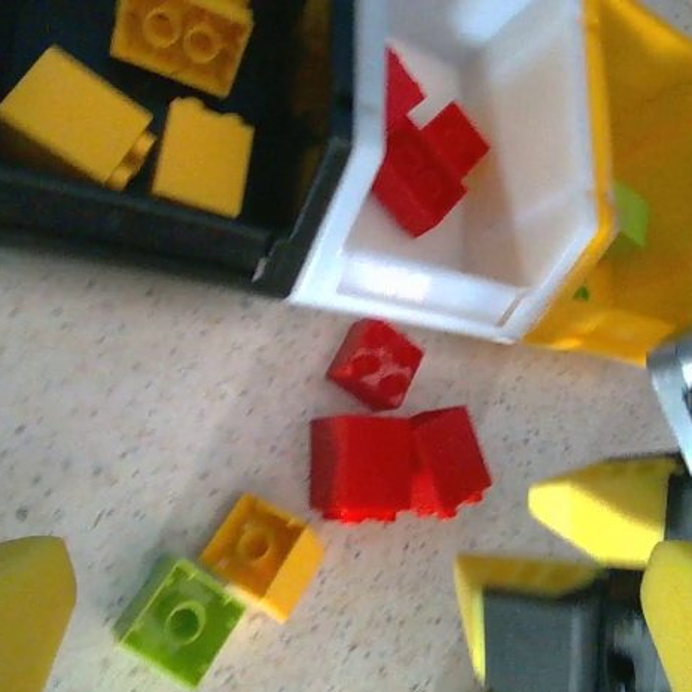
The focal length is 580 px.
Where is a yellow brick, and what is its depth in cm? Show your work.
Location: (207, 145)
Endpoints: (161, 147), (248, 166)
Apparent size = sqrt((248 - 161)^2 + (166 - 147)^2) = 89 px
True size: about 3.2 cm
Distance from the camera = focal length * true size / apparent size = 580 * 3.2 / 89 = 20.9 cm
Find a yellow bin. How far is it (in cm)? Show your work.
Location: (657, 90)
Endpoints: (627, 359), (685, 37)
Apparent size = sqrt((685 - 627)^2 + (359 - 37)^2) = 327 px
True size: about 18.1 cm
Distance from the camera = focal length * true size / apparent size = 580 * 18.1 / 327 = 32.1 cm
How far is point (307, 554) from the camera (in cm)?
22.0
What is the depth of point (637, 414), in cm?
36.4
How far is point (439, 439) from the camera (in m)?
0.248
